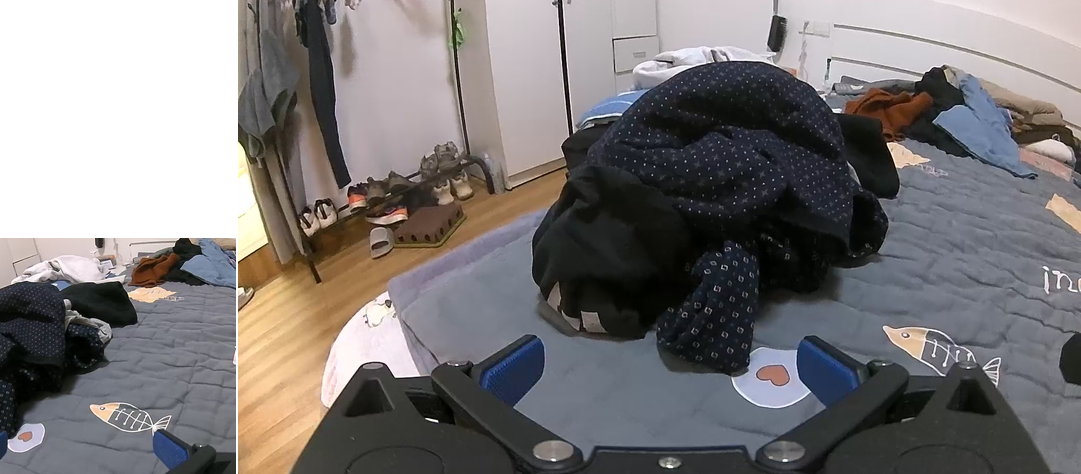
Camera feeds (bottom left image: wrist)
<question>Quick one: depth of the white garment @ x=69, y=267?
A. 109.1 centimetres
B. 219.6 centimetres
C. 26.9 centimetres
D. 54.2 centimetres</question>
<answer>A</answer>
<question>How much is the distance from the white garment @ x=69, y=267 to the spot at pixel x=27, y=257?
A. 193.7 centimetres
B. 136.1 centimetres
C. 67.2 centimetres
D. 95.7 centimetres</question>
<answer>B</answer>
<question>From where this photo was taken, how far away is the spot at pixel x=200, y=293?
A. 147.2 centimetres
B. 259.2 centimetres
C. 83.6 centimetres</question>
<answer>C</answer>
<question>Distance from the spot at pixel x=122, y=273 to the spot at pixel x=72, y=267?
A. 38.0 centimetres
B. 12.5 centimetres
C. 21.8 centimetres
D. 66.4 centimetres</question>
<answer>A</answer>
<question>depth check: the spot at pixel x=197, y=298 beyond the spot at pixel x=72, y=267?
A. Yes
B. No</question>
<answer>B</answer>
